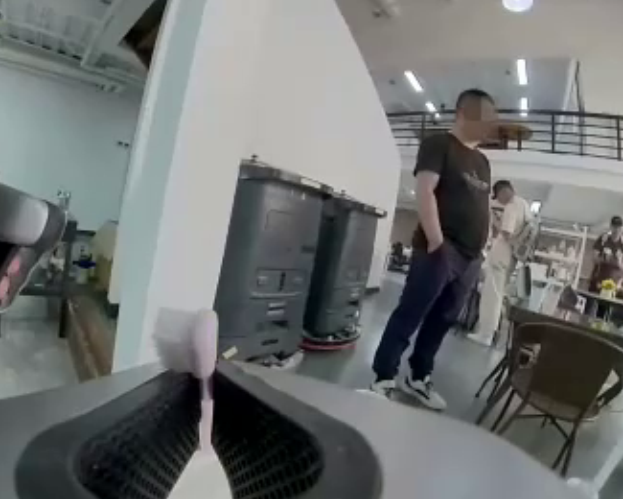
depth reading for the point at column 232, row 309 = 1.2 m
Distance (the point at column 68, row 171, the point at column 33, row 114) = 0.9 m
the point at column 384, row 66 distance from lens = 6.2 m
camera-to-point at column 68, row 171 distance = 2.9 m
